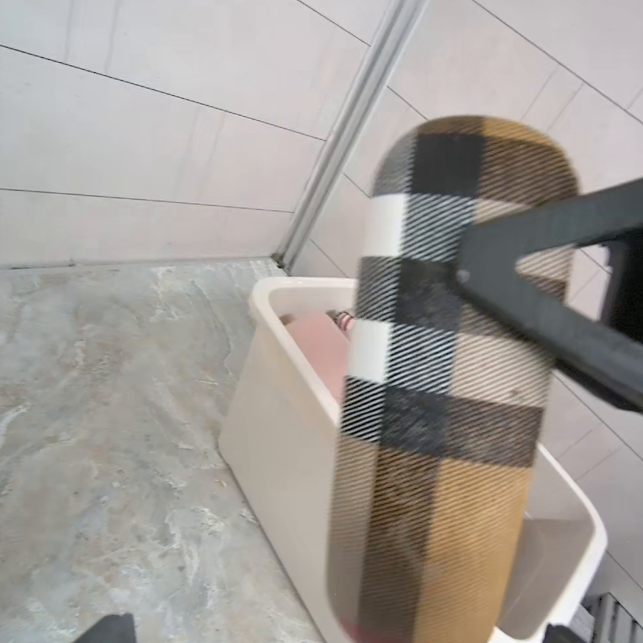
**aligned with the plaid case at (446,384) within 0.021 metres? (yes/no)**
No.

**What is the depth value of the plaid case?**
Its depth is about 0.115 metres.

